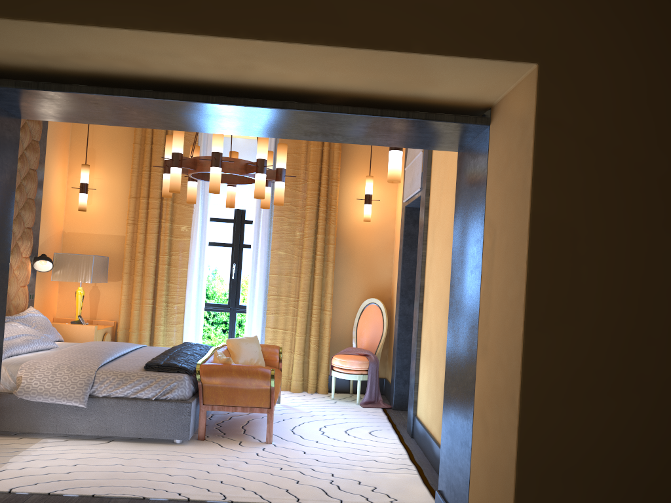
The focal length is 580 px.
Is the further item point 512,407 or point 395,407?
point 395,407

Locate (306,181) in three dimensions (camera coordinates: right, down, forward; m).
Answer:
(-0.33, -0.96, 6.81)

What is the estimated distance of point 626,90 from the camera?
2210 mm

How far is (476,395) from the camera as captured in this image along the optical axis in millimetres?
2691

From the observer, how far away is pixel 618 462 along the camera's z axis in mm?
2174

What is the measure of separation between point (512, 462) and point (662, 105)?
147 centimetres

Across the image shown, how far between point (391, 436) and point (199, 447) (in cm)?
165

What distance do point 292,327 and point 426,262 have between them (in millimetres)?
2244

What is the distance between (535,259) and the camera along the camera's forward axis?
2177 mm

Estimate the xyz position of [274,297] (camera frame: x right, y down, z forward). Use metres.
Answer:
(-0.71, 0.40, 6.76)

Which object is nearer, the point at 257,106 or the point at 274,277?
the point at 257,106

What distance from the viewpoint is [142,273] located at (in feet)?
21.8

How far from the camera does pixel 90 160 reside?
22.4 ft

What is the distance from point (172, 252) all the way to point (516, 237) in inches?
201

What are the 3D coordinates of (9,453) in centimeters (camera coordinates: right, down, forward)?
(-222, 129, 396)

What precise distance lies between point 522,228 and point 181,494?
2.51m

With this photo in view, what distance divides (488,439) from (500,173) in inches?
45.1

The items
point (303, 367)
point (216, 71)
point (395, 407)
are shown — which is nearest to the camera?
point (216, 71)

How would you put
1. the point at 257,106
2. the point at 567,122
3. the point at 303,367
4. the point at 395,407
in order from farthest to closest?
the point at 303,367 → the point at 395,407 → the point at 257,106 → the point at 567,122

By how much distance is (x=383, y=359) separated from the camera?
6.95 metres

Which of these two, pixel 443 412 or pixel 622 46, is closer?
pixel 622 46

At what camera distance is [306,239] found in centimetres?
672

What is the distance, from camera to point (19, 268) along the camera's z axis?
5664mm
